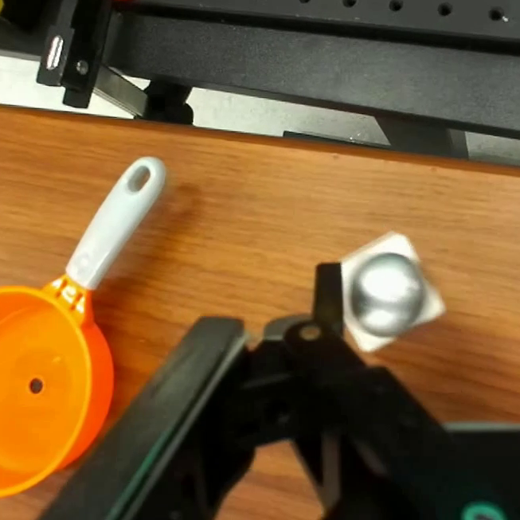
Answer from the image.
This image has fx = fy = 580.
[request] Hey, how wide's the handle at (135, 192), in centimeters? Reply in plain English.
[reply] The width of the handle at (135, 192) is 1.8 cm.
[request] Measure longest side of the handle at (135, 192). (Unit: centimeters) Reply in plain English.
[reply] Based on the photo, the length of the handle at (135, 192) is estimated at 6.5 cm.
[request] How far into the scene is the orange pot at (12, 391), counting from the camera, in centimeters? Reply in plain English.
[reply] The orange pot at (12, 391) sits 28.4 cm from the camera.
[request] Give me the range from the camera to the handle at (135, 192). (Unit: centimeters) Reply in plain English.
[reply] The handle at (135, 192) is at a depth of 25.8 cm.
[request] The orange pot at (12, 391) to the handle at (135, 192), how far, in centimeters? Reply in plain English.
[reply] The handle at (135, 192) lies at a distance from the orange pot at (12, 391) of about 12.1 cm.
